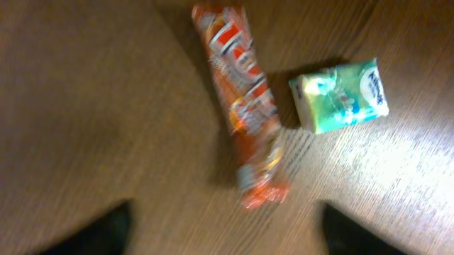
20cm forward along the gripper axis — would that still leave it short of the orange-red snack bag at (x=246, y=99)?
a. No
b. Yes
a
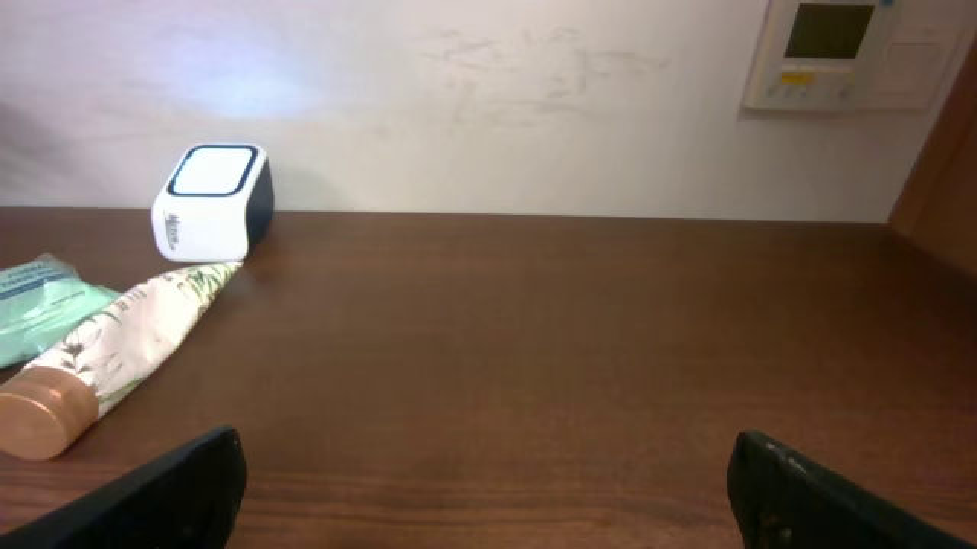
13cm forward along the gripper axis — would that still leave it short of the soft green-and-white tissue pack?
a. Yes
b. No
a
